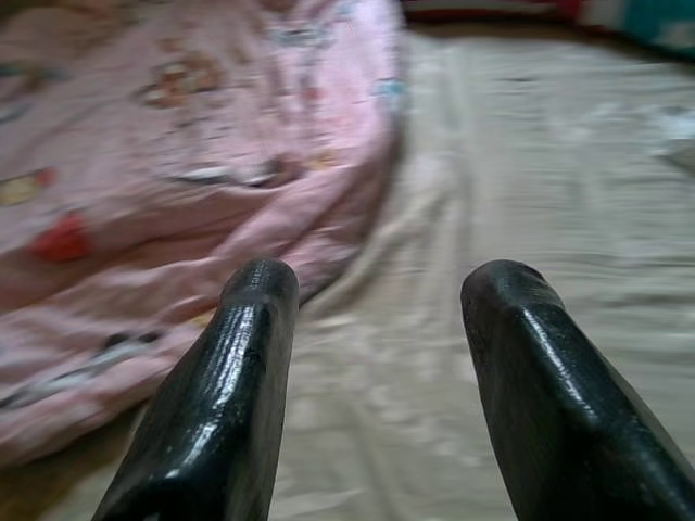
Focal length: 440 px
Q1. From the camera, how far is the surface at [198, 147]? Tell me briefly.
A1. 667mm, roughly.

Q2. Check whether the distance from the camera to the surface at [202, 96] is below 2000mm. Answer yes or no.
A2. yes

Q3. Need depth of the surface at [393, 375] from the camera. Tell me briefly.
A3. About 413mm from the camera.

Q4. So how far away from us is the surface at [245, 332] in this picture? Tell me briefly.
A4. 67mm or so.

Q5. Is the surface at [326, 472] farther from the camera than the surface at [240, 20], or is it the other way around? Tell me briefly.
A5. The surface at [240, 20] is the farther one.

